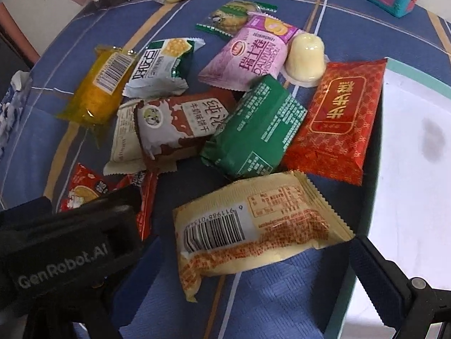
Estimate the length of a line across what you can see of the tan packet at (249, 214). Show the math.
True size ≈ 4.7 cm
Opposite edges: (236, 181), (269, 263)
Size in the image = √((269 - 236)² + (263 - 181)²) = 88 px
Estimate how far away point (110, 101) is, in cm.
16.9
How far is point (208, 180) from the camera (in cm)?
15.8
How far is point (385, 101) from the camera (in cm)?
16.7
